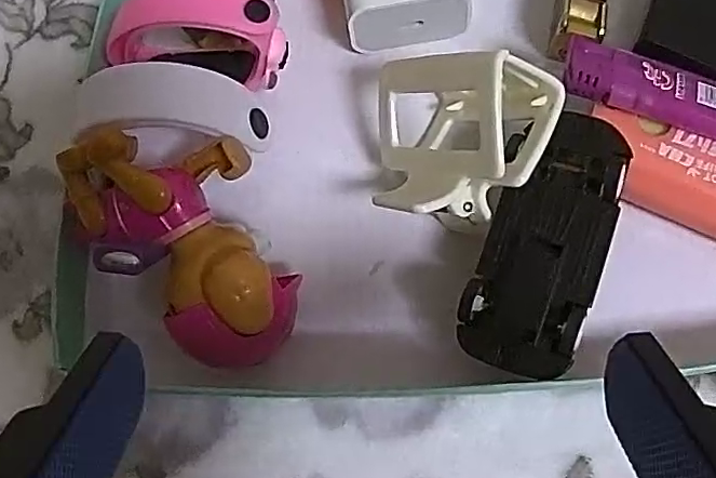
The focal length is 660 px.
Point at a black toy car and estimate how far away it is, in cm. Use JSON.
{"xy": [539, 251], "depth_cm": 17.2}
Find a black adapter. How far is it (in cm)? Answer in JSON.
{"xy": [702, 14], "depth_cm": 19.8}
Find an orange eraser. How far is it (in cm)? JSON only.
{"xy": [708, 186], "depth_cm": 18.0}
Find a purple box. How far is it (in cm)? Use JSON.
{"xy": [680, 95], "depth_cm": 18.1}
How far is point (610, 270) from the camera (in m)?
0.20
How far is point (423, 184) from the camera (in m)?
0.19
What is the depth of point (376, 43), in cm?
22.9
